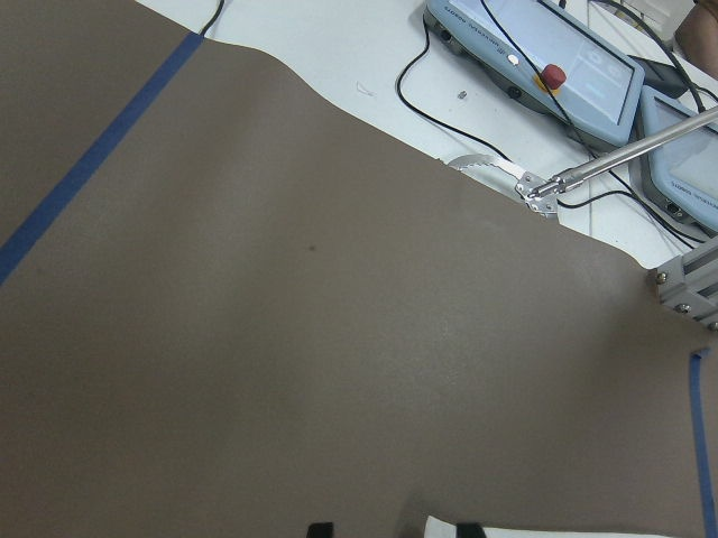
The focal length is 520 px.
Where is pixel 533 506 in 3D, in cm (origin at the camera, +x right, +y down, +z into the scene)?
(8.8, 11.9, 26.4)

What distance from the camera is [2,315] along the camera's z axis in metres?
0.212

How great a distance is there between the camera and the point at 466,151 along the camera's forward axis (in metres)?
0.554

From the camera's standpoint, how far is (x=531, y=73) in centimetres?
61.1

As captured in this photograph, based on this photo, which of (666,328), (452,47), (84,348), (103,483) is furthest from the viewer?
(452,47)

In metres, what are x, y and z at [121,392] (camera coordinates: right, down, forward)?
(-0.098, 0.050, 0.216)

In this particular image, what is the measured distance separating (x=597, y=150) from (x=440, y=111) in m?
0.217

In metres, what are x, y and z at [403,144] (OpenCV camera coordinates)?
(0.030, -0.089, 0.361)

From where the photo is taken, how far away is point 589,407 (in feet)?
1.018

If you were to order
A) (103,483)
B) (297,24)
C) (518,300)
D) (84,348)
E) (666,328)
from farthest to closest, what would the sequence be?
(297,24), (666,328), (518,300), (84,348), (103,483)

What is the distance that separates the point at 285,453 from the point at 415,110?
42.1 centimetres

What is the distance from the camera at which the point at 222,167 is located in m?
0.292

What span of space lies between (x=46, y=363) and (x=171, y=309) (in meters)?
0.054

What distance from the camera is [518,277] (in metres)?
0.341

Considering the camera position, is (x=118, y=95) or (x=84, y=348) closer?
(x=84, y=348)

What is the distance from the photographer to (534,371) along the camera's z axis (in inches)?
12.10

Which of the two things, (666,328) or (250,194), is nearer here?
(250,194)

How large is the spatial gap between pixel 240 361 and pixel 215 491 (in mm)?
57

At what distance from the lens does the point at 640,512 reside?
287 mm

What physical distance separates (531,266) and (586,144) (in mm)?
348

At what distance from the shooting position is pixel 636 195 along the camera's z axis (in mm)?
628

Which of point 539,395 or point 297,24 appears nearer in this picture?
point 539,395

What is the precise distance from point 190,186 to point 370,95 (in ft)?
1.026
